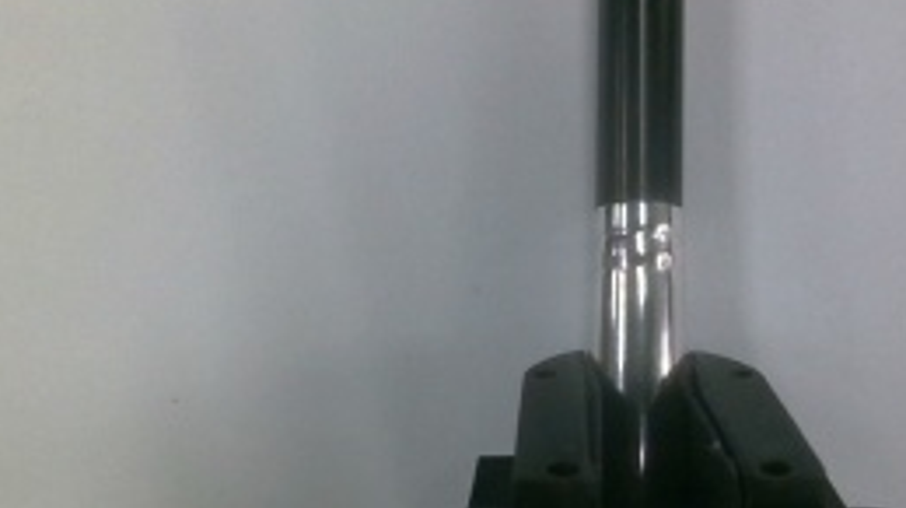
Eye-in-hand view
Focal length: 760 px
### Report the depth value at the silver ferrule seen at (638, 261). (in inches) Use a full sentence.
The estimated depth of the silver ferrule seen at (638, 261) from the camera is 3.4 in.

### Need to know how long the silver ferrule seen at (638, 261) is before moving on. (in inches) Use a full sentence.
Measured along its longest side, the silver ferrule seen at (638, 261) is about 0.9 in.

